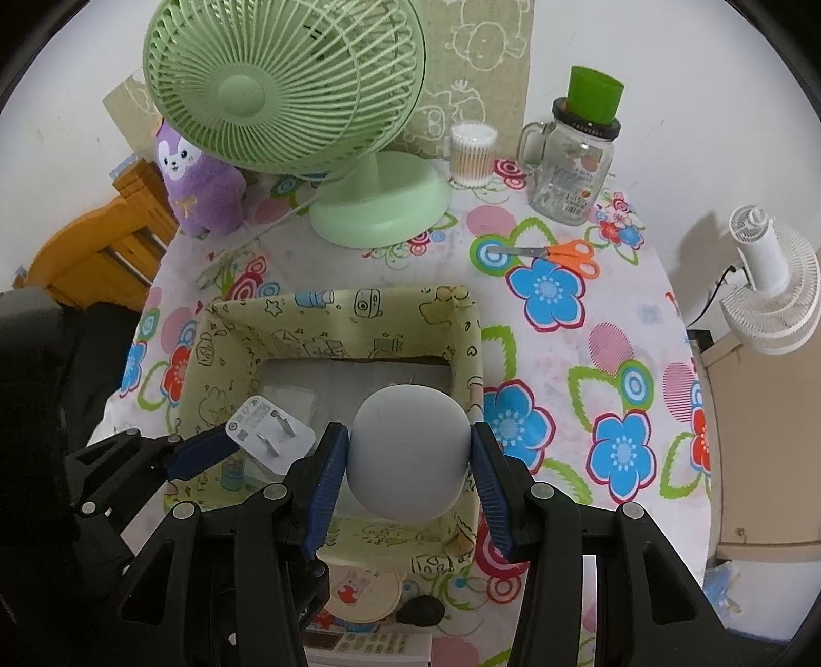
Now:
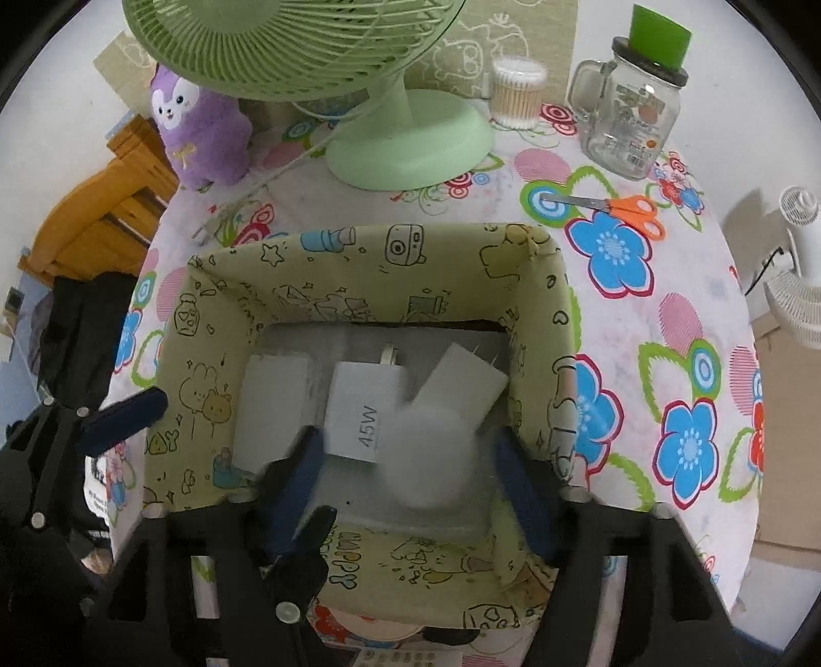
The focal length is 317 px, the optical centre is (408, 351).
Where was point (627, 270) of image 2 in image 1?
[560, 307]
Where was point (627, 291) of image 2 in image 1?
[559, 325]
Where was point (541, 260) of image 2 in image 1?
[462, 311]
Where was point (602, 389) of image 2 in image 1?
[534, 406]
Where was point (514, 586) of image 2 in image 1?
[449, 541]
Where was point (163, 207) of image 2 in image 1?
[162, 248]
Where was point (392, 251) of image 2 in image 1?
[359, 308]
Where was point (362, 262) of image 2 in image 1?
[338, 315]
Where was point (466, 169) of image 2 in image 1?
[426, 228]
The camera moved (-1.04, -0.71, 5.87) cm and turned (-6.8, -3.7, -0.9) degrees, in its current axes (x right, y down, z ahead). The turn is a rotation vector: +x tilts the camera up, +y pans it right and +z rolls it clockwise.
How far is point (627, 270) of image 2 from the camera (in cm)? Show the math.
Match in image 1: (560, 307)
Lens distortion: too large to triangulate
Depth ≈ 20.2 cm
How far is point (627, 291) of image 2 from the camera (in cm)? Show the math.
Match in image 1: (559, 325)
Lens distortion: too large to triangulate
Depth ≈ 19.8 cm
